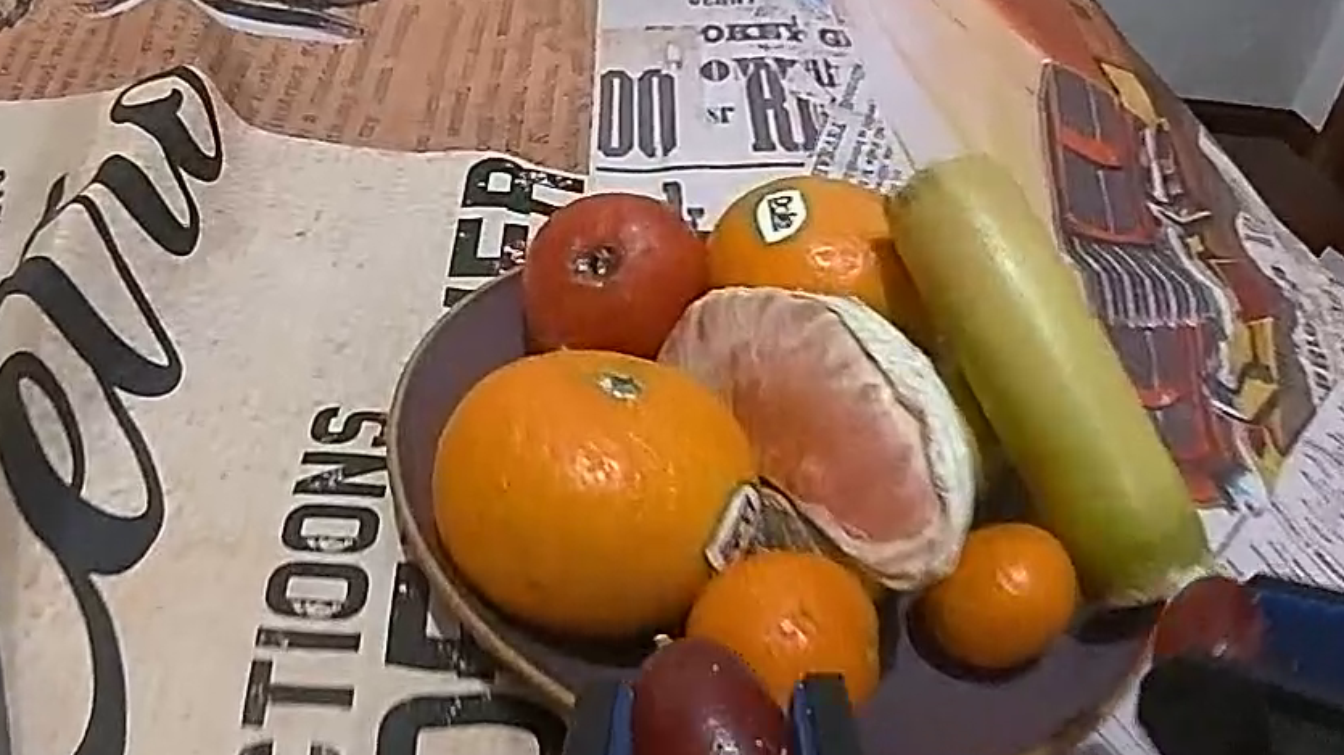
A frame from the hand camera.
Would a finger opening of 2.2 cm be wide enough for the large orange at pixel (586,474)? Answer in JSON. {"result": false}
State whether the large orange at pixel (586,474) lies to the right or left of the dark round plate at pixel (944,728) as seen in the image. Answer in JSON. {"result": "left"}
Is the dark round plate at pixel (944,728) located up or down from the large orange at pixel (586,474), as seen in the picture? Answer in JSON. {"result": "down"}
